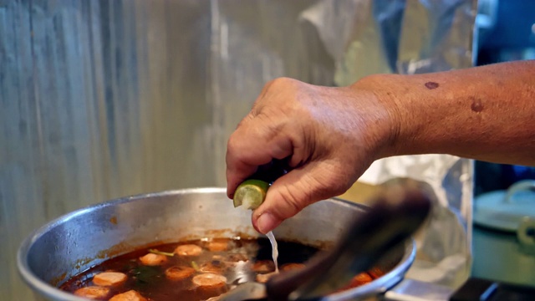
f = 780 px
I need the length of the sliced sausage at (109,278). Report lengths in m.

0.026 m.

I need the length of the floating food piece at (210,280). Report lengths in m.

0.027 m.

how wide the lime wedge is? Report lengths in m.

0.029 m.

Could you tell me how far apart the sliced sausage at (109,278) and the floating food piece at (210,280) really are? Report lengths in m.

0.077 m.

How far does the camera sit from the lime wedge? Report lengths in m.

0.552 m.

